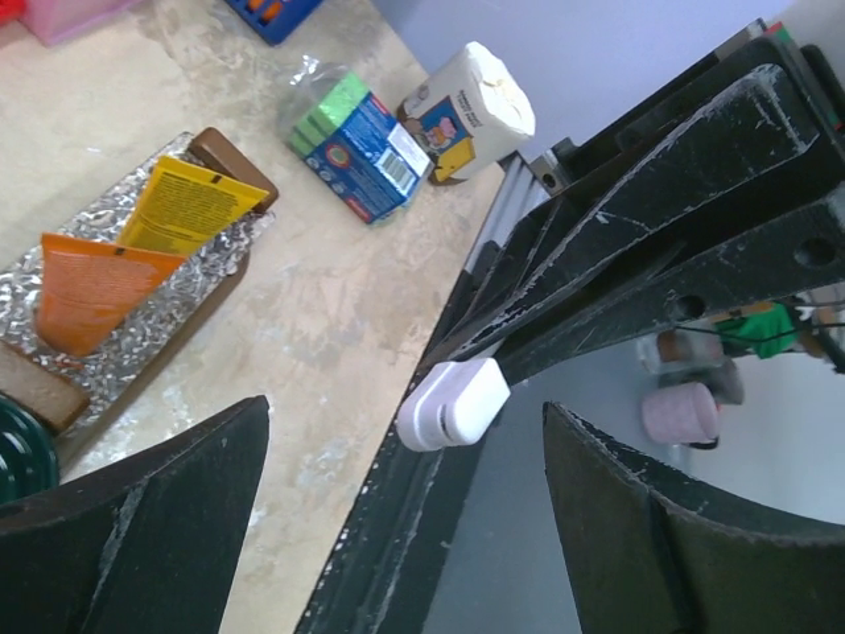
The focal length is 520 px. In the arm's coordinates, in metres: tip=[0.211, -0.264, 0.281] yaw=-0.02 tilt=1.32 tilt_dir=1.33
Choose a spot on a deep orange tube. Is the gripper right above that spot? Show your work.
Deep orange tube: pixel (95, 280)
Spot straight below the gripper: (402, 406)
Offset right in the picture ≈ -0.071 m
Offset up in the picture ≈ 0.058 m
Picture right, in the arm's axes = (cos(yaw), sin(yaw)) = (cos(-0.02), sin(-0.02)) = (1.000, -0.020)
Picture up, in the arm's axes = (-sin(yaw), cos(yaw)) = (0.020, 1.000)
Move = offset right × picture right + offset up × picture up = -0.071 × (1.000, -0.020) + 0.058 × (0.020, 1.000) = (-0.070, 0.059) m
New position = tip + move = (0.211, -0.264) + (-0.070, 0.059) = (0.141, -0.205) m
Length of the move = √((-0.070)² + 0.059²) = 0.092 m
Lined up (within 0.02 m)? 0.092 ≥ 0.02, so no
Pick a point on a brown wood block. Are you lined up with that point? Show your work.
Brown wood block: pixel (209, 145)
Spot straight below the gripper: (402, 406)
Offset right in the picture ≈ -0.029 m
Offset up in the picture ≈ 0.186 m
Picture right, in the arm's axes = (cos(yaw), sin(yaw)) = (cos(-0.02), sin(-0.02)) = (1.000, -0.020)
Picture up, in the arm's axes = (-sin(yaw), cos(yaw)) = (0.020, 1.000)
Move = offset right × picture right + offset up × picture up = -0.029 × (1.000, -0.020) + 0.186 × (0.020, 1.000) = (-0.025, 0.187) m
New position = tip + move = (0.211, -0.264) + (-0.025, 0.187) = (0.186, -0.077) m
Length of the move = √((-0.025)² + 0.187²) = 0.189 m
Lined up (within 0.02 m)? 0.189 ≥ 0.02, so no
